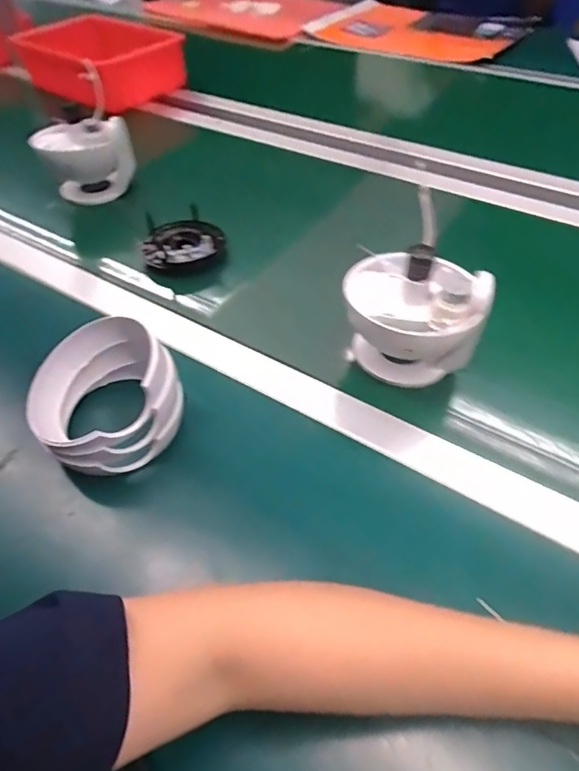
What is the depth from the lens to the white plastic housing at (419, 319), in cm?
44.7
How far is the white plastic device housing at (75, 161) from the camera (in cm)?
70.6
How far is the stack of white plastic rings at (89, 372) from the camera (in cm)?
40.5
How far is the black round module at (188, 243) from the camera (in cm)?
59.6
